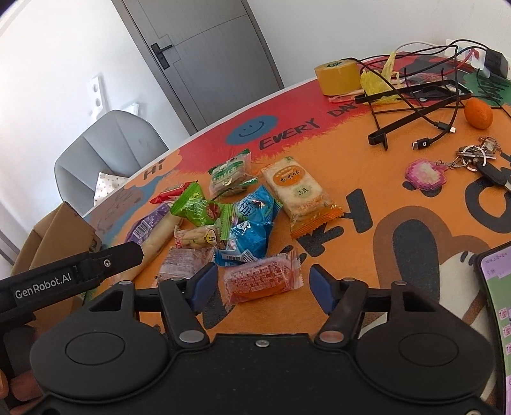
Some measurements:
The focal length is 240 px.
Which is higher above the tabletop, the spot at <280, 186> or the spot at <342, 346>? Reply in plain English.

Of the spot at <280, 186> and the spot at <342, 346>, the spot at <342, 346> is higher.

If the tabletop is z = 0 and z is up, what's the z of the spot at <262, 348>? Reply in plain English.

The spot at <262, 348> is 9.6 cm above the tabletop.

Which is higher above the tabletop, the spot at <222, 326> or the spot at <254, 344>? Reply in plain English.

The one that's higher is the spot at <254, 344>.

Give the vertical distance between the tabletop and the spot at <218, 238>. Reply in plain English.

The spot at <218, 238> is 1.5 cm above the tabletop.

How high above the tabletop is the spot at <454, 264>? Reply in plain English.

Measured up from the tabletop, the spot at <454, 264> is at 0.0 cm.

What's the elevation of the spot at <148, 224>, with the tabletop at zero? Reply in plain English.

Relative to the tabletop, the height of the spot at <148, 224> is 3.0 cm.

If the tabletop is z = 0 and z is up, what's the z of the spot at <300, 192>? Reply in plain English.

Relative to the tabletop, the height of the spot at <300, 192> is 2.3 cm.

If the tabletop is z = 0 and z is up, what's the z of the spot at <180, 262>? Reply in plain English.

Measured up from the tabletop, the spot at <180, 262> is at 2.3 cm.

